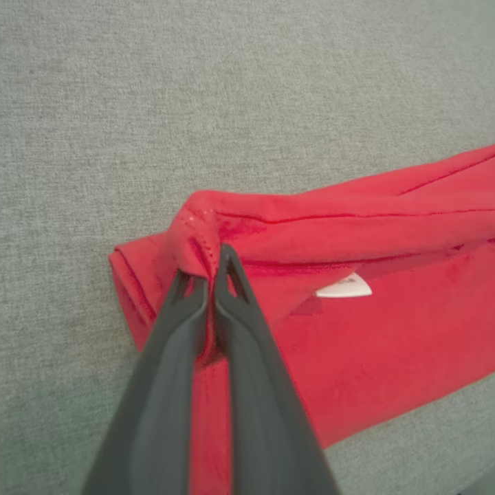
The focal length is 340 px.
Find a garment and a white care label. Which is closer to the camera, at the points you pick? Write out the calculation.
Garment: at (486, 249), depth: about 21.1 cm
White care label: at (352, 287), depth: about 17.2 cm
Comparison: 17.2 < 21.1
Closer to the camera: white care label
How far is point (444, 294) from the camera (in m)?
0.195
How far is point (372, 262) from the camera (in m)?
0.180
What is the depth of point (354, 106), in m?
0.211
